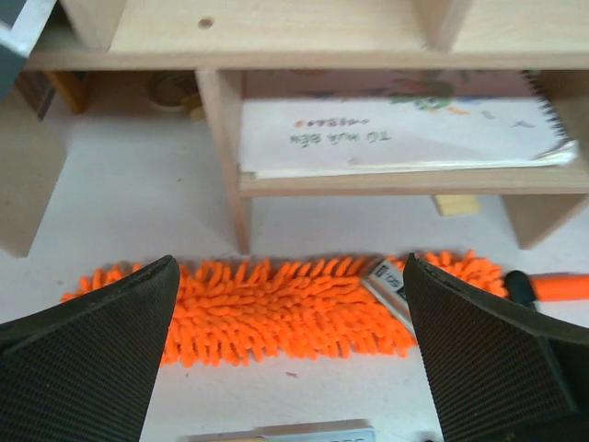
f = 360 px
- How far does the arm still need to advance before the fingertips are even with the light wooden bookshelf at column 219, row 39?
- 12.1 centimeters more.
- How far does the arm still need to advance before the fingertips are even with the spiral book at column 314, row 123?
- 18.8 centimeters more.
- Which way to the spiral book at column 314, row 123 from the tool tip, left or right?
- That's right.
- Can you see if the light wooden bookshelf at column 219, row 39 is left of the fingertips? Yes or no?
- Yes
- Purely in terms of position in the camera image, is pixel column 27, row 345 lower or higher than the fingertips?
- In the camera image, pixel column 27, row 345 appears lower than the fingertips.
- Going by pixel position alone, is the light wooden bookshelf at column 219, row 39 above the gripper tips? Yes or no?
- Yes.
